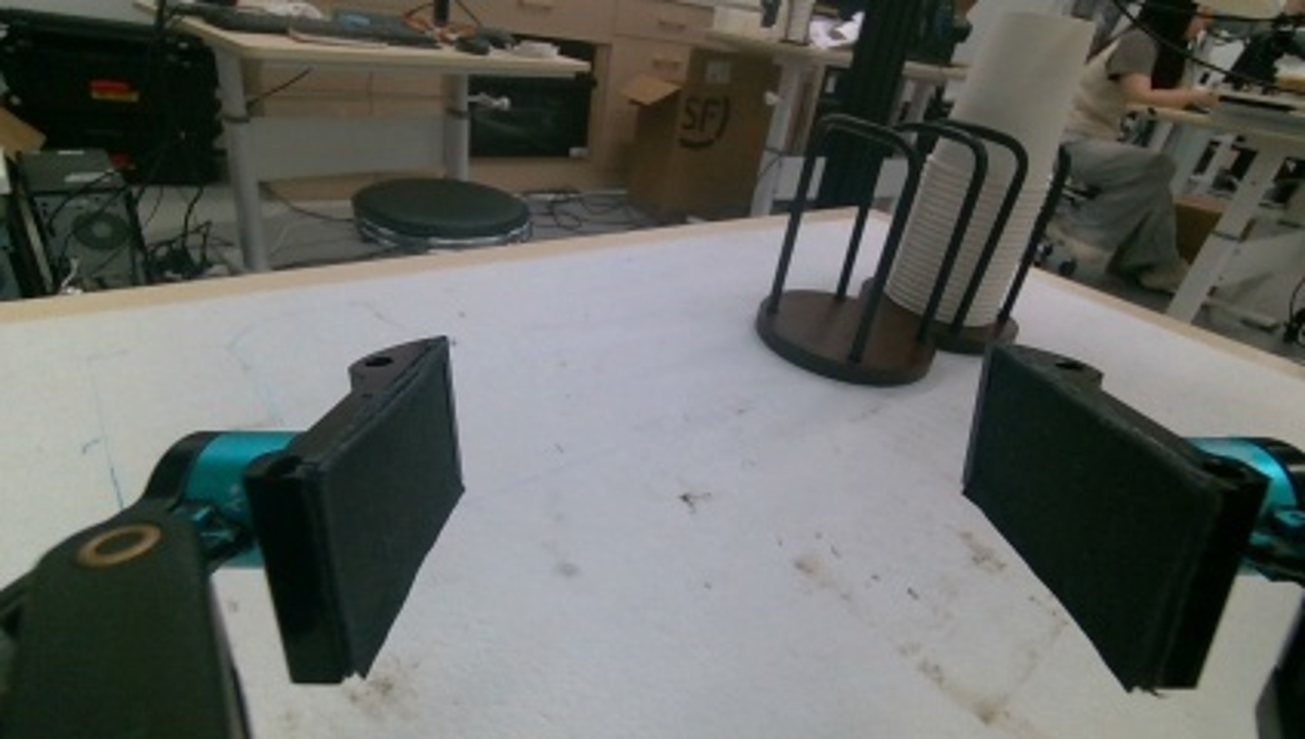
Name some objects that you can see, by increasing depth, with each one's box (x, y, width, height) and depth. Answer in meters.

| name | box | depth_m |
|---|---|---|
| white desk | [0, 219, 1305, 520] | 0.248 |
| black wire cup holder | [754, 114, 314, 271] | 0.363 |
| stack of paper cups | [886, 12, 207, 314] | 0.381 |
| black round stool | [351, 179, 181, 73] | 1.148 |
| white desk | [179, 18, 409, 253] | 1.612 |
| white desk | [708, 31, 258, 185] | 2.319 |
| cardboard box | [622, 49, 154, 170] | 2.713 |
| cardboard box | [1176, 194, 80, 68] | 2.915 |
| wooden drawer cabinet | [609, 37, 84, 52] | 3.014 |

